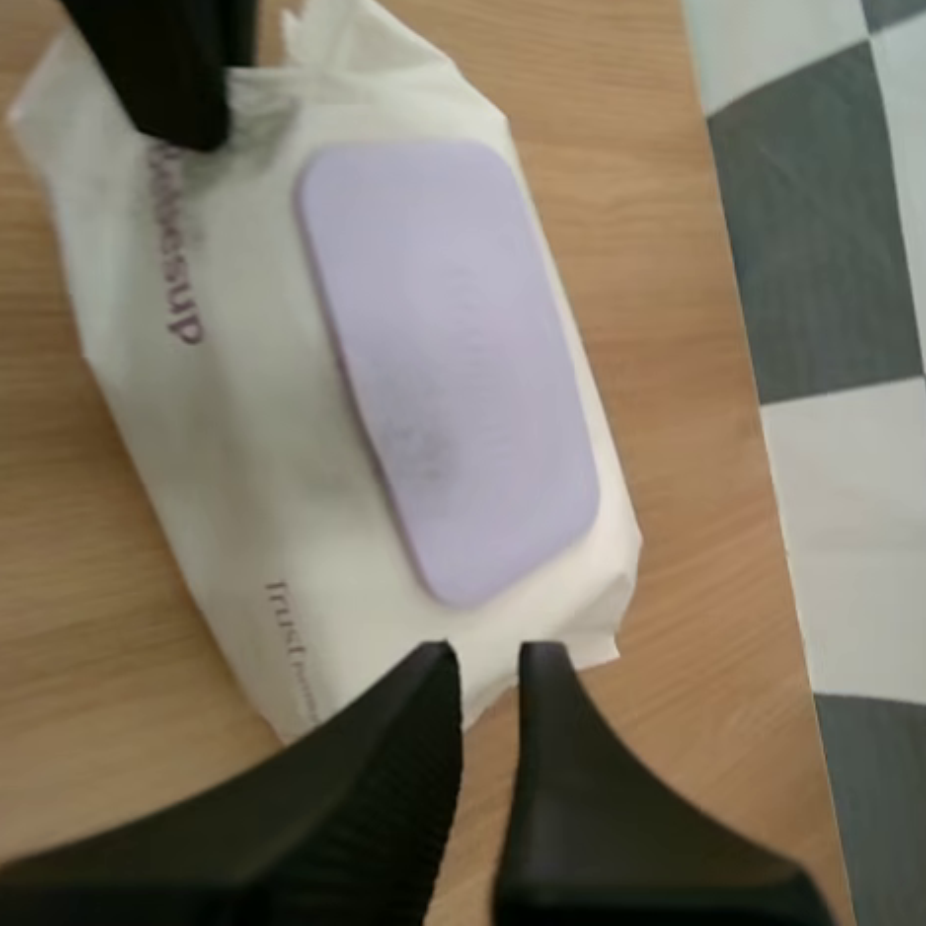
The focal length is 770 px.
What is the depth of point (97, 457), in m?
0.208
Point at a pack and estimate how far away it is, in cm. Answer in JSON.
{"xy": [239, 472], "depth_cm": 17.6}
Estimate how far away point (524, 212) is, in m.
0.212
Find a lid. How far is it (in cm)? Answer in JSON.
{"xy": [445, 364], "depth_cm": 19.1}
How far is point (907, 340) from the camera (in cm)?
34.9
